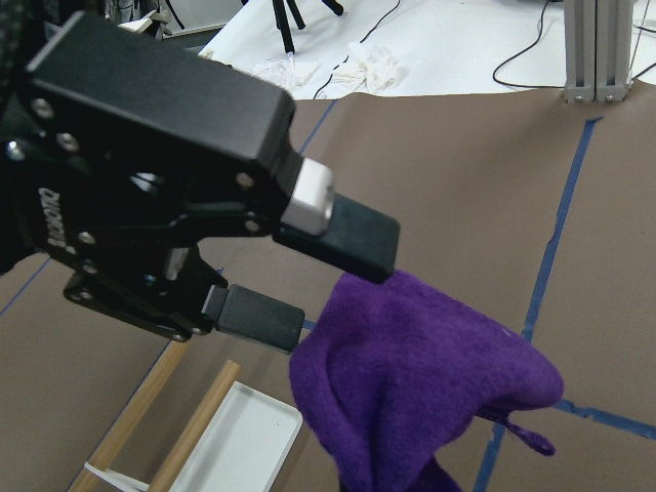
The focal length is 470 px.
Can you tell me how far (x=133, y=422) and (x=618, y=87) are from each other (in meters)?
0.609

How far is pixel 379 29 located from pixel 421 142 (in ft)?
1.976

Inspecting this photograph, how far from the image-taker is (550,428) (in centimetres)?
37.8

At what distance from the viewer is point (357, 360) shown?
0.598ft

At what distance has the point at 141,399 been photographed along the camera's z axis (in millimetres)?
391

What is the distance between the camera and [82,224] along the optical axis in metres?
0.158

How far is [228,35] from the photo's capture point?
1.456m

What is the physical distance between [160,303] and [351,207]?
0.102 m

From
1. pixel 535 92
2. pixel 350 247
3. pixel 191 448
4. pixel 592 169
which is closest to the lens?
pixel 350 247

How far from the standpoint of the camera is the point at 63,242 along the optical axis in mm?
167

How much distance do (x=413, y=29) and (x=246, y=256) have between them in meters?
0.718

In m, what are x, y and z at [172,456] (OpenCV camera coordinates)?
(-0.124, 0.168, 0.376)

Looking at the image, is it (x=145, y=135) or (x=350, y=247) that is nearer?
(x=145, y=135)

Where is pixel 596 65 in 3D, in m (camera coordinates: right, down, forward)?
(0.300, -0.202, 0.532)

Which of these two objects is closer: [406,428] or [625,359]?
[406,428]

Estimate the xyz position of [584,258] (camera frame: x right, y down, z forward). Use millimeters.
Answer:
(246, 14, 456)

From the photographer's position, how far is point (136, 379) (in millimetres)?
590

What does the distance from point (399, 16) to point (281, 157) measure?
1.135m

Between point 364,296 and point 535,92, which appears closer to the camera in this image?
point 364,296

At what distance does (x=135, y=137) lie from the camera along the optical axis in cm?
12.6

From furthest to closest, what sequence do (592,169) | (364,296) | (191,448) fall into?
(592,169), (191,448), (364,296)

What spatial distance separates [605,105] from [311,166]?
0.550 metres

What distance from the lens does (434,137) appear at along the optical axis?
65.1 centimetres
